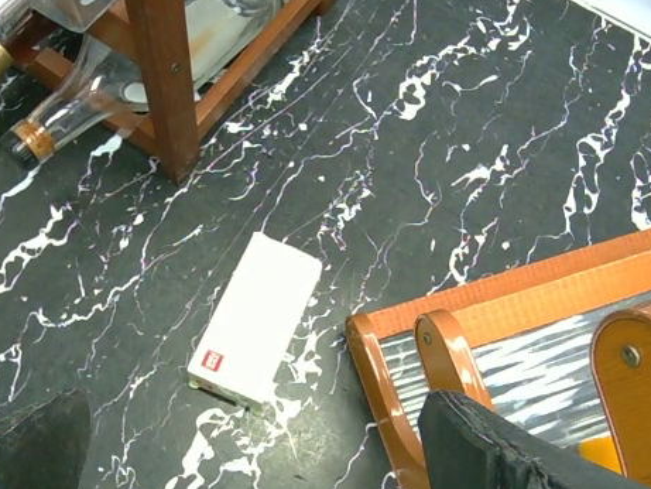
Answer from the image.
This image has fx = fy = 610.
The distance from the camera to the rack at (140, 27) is 32 cm.
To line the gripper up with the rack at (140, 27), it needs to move 7 cm to the left.
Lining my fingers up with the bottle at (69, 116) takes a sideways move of 14 cm to the left.
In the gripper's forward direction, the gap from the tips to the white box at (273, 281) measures 22 cm.
